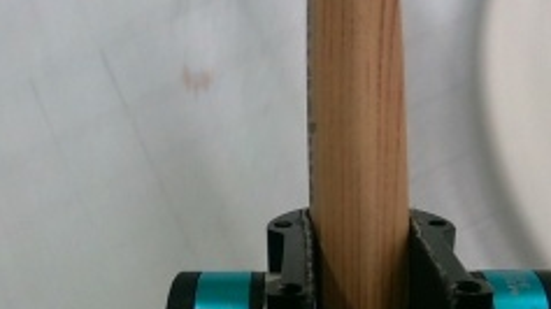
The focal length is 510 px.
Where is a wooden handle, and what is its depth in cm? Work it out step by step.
Position in the image: (361, 210)
Edge pixels: (309, 169), (405, 168)
Apparent size = √((405 - 309)² + (169 - 168)²) = 96 px
Real size ≈ 1.7 cm
Depth = focal length · real size / apparent size = 510 · 1.7 / 96 = 9.0 cm
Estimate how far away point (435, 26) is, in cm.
16.1
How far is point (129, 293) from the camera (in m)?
0.148
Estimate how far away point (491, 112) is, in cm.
14.2
